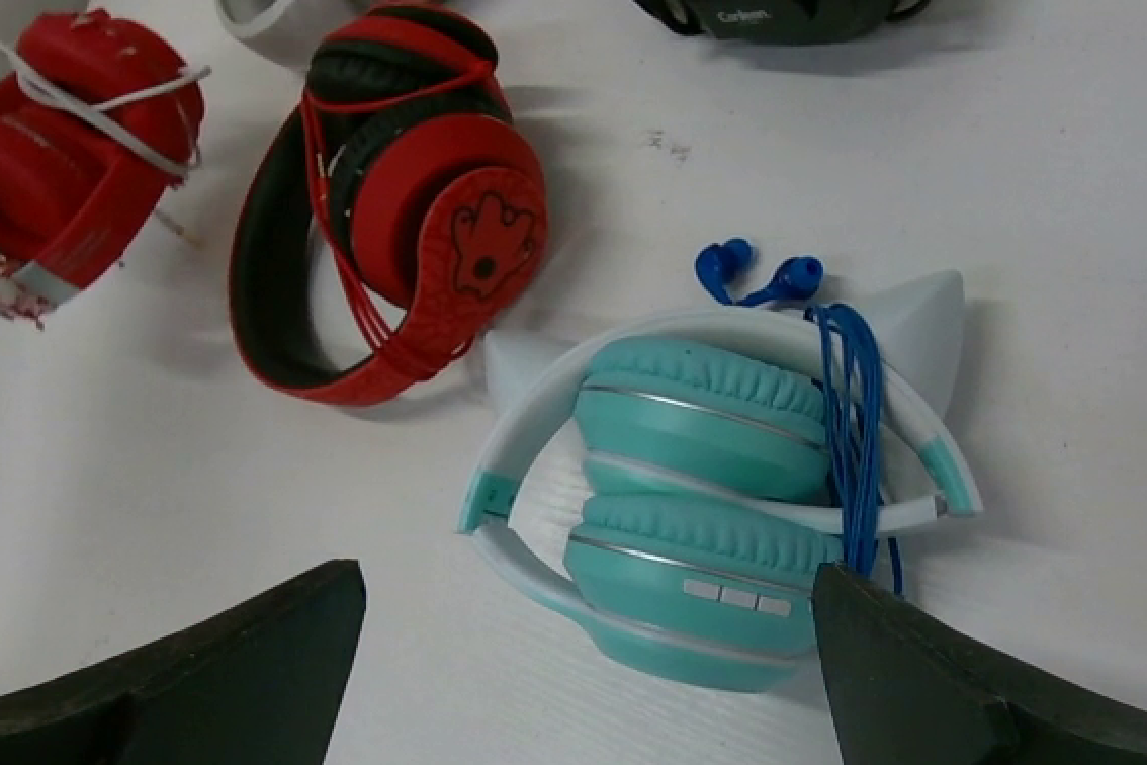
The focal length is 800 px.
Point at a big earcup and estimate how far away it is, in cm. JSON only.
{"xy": [715, 415], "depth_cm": 22.7}
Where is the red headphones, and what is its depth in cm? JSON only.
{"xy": [401, 152], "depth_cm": 29.1}
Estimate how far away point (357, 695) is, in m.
0.36
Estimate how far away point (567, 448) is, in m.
0.34
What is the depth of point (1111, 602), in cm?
23.6
